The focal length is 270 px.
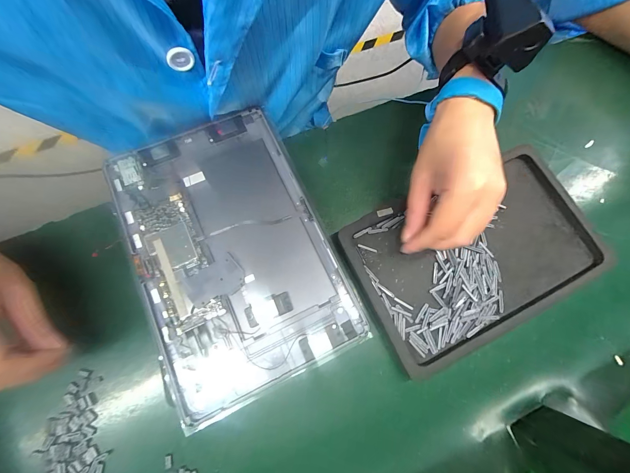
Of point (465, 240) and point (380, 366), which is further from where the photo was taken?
point (380, 366)

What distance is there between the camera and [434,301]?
0.858ft

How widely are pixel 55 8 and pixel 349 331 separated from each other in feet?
0.969

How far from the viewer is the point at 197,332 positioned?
0.231 m

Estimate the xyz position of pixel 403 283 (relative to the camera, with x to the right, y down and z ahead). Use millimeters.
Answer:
(88, 46, 266)

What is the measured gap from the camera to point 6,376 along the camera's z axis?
0.180 m

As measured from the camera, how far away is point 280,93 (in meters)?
0.270

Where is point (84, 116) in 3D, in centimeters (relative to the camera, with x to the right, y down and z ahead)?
(-19.9, -10.4, 23.3)

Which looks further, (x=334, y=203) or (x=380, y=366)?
(x=334, y=203)

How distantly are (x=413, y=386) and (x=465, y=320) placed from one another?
80 millimetres

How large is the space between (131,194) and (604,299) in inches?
20.09

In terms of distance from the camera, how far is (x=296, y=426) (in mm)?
244

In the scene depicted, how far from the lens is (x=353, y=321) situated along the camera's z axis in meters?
0.240

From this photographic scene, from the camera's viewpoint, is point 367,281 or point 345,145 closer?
point 367,281

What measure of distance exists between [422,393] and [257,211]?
0.768 feet

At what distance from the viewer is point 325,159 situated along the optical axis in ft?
1.015

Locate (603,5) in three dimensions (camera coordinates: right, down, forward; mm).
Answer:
(361, -288, 337)

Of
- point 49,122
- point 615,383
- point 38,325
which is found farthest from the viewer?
point 615,383

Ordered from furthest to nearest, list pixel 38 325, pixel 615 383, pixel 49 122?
1. pixel 615 383
2. pixel 49 122
3. pixel 38 325

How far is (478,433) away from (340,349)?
145 mm

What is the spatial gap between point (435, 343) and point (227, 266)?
205mm

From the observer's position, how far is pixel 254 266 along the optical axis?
0.252 m

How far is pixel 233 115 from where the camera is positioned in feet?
0.938
